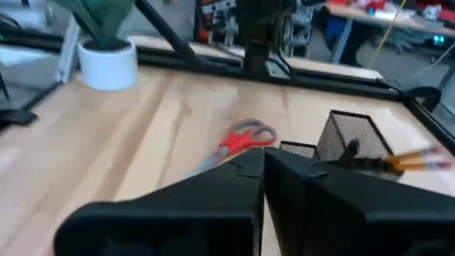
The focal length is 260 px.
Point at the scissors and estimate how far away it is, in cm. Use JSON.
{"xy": [250, 134], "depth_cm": 40.8}
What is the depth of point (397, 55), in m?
3.451
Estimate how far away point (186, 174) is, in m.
0.341
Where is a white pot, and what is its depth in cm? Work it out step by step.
Location: (109, 66)
Opposite edges: (107, 51), (109, 90)
Apparent size = √((109 - 107)² + (90 - 51)²) = 39 px
Physical size ≈ 7.2 cm
Distance from the camera = focal length × physical size / apparent size = 260 × 7.2 / 39 = 48.0 cm
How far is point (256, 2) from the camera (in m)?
0.309
